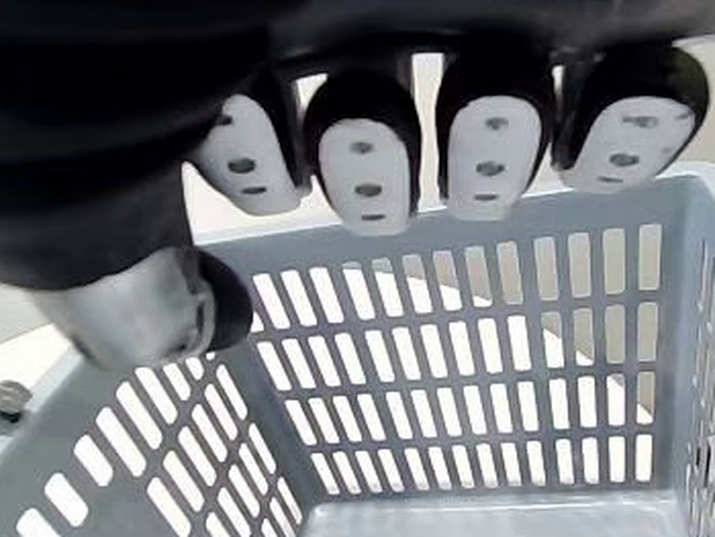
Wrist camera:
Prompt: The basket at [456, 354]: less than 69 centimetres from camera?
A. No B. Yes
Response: B

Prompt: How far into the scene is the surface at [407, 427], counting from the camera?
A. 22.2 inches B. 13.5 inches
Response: B

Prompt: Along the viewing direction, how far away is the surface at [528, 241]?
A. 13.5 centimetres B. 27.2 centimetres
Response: B

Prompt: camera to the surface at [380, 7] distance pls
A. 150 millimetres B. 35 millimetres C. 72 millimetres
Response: C

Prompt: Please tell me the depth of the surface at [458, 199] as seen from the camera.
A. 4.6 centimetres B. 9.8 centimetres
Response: B

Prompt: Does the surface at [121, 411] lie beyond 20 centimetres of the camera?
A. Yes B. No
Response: A

